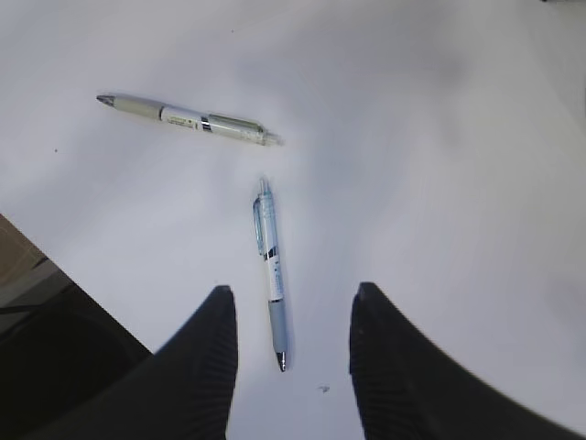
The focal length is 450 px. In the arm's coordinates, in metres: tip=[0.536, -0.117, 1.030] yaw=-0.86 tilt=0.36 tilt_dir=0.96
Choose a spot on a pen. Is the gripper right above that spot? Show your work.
Pen: pixel (263, 210)
Going straight down, the gripper lands at: (311, 212)
Gap right in the picture ≈ -0.038 m
Gap up in the picture ≈ 0.002 m
Picture right, in the arm's axes = (cos(yaw), sin(yaw)) = (cos(-0.86), sin(-0.86)) = (0.652, -0.758)
Picture up, in the arm's axes = (-sin(yaw), cos(yaw)) = (0.758, 0.652)
Move = gap right * picture right + gap up * picture up = -0.038 * (0.652, -0.758) + 0.002 * (0.758, 0.652) = (-0.023, 0.030) m
New position = tip + move = (0.536, -0.117) + (-0.023, 0.030) = (0.513, -0.087) m
Length of the move = sqrt((-0.023)^2 + 0.030^2) = 0.038 m
Lined up (within 0.02 m)? 0.038 >= 0.02, so no
